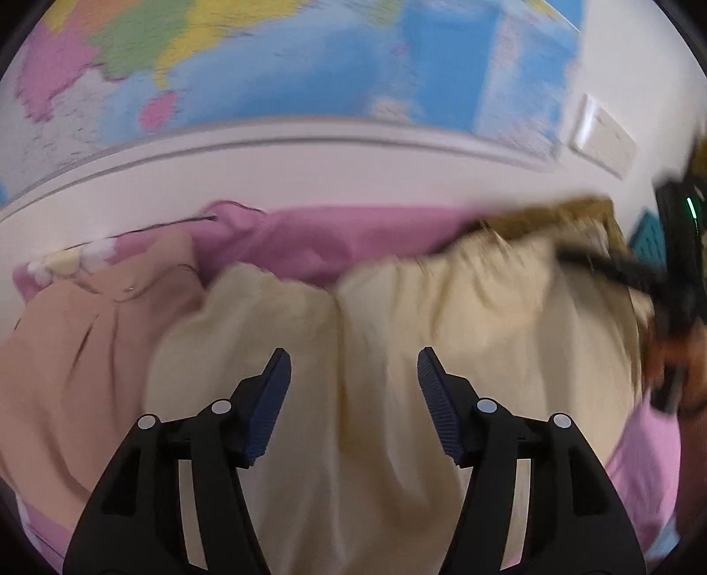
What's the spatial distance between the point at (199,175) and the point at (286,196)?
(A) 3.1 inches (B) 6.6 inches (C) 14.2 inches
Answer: A
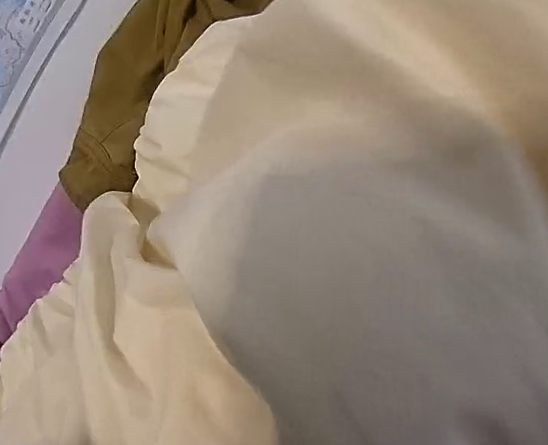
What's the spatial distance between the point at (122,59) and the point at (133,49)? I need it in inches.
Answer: 0.5 inches
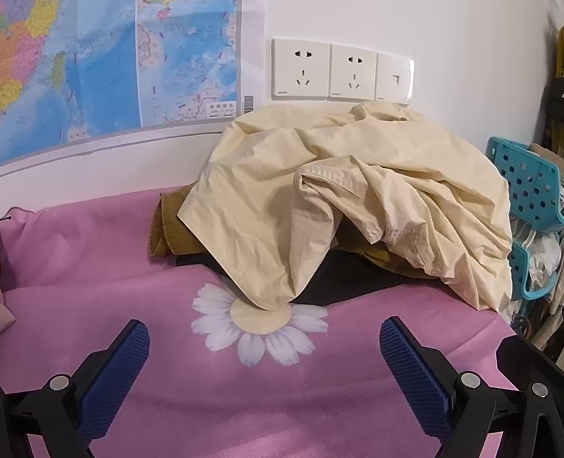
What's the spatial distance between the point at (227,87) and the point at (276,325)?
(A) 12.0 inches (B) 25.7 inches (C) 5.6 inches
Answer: A
